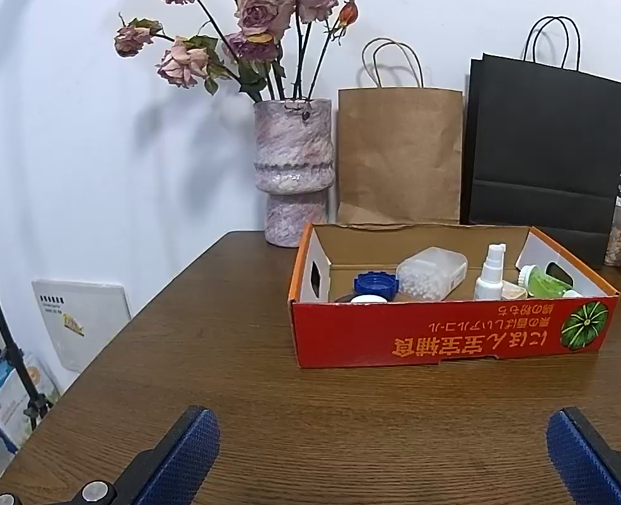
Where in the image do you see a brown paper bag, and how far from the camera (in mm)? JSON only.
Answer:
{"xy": [400, 156], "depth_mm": 587}

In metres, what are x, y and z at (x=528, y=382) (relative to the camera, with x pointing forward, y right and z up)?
(0.293, 0.192, -0.115)

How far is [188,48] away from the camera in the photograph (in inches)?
18.54

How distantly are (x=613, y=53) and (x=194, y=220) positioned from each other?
0.876 metres

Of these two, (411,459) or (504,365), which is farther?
(504,365)

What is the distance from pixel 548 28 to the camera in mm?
500

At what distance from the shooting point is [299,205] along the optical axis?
0.609m

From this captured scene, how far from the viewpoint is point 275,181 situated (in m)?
0.582

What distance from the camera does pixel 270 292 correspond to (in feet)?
1.607

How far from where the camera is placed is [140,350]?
1.247 feet

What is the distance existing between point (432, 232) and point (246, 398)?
1.102ft

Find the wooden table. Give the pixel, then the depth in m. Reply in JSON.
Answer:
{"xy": [359, 500], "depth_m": 0.207}

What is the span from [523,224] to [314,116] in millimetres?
355

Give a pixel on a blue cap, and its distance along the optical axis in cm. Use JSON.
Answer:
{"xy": [375, 284], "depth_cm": 44.9}

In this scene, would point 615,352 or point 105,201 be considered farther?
point 105,201

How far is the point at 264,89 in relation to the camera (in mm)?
585

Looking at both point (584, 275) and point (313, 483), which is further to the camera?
point (584, 275)

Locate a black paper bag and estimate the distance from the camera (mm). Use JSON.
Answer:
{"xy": [545, 147], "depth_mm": 487}

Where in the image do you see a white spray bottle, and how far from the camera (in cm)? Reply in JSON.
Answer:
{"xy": [492, 272], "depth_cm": 34.3}

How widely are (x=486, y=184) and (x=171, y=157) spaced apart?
590mm

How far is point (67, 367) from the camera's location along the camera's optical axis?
107.6cm

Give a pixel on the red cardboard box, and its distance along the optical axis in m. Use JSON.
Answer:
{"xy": [451, 331], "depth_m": 0.314}

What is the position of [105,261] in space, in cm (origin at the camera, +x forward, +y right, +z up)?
(87.8, -51.6, -1.0)
